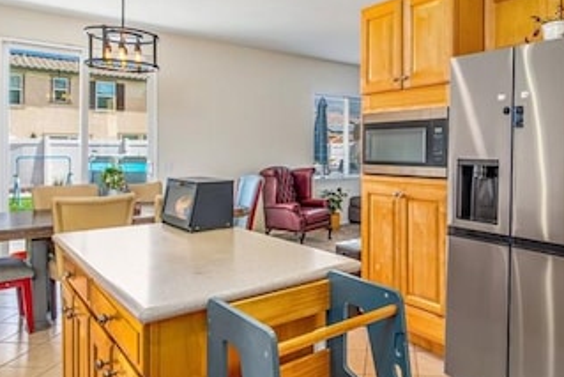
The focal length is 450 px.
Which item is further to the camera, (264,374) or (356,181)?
(356,181)

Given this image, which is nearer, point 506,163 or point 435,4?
point 506,163

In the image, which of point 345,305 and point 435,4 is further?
point 435,4

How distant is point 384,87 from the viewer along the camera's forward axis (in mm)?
2826

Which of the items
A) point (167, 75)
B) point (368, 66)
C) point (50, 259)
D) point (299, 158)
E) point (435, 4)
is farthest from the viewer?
point (299, 158)

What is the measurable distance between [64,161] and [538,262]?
16.2 ft

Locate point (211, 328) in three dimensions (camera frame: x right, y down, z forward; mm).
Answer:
(-147, 320, 1111)

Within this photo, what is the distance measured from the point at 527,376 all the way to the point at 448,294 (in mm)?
540

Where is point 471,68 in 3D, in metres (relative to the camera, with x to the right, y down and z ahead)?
(0.96, -0.61, 2.12)

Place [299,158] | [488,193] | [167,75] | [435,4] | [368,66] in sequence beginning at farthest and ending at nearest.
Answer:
[299,158], [167,75], [368,66], [435,4], [488,193]

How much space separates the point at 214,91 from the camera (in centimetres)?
613

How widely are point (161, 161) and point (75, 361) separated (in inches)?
161

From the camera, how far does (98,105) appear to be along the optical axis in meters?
5.53

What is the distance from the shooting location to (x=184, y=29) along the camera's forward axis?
18.1 ft

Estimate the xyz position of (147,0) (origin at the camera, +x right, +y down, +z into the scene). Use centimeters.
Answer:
(-118, -175, 449)

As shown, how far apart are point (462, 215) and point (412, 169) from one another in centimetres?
49

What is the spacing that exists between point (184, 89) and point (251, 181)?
6.04ft

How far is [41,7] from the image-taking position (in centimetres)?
489

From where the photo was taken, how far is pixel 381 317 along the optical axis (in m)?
1.03

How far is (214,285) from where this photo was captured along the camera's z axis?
1.22 meters

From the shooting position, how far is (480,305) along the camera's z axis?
2.11 metres

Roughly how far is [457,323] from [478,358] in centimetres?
19

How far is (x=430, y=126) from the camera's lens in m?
2.49
